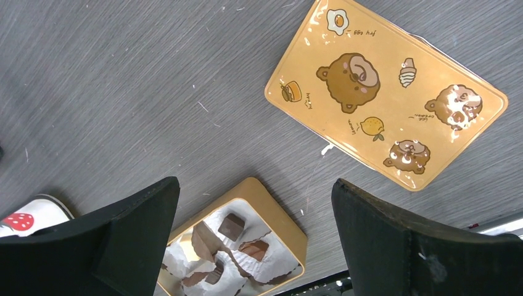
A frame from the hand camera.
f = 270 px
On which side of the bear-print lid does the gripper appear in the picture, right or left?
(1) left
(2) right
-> 1
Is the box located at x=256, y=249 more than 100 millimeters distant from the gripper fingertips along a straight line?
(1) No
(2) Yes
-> 2
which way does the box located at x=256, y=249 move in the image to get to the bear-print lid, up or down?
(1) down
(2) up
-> 2
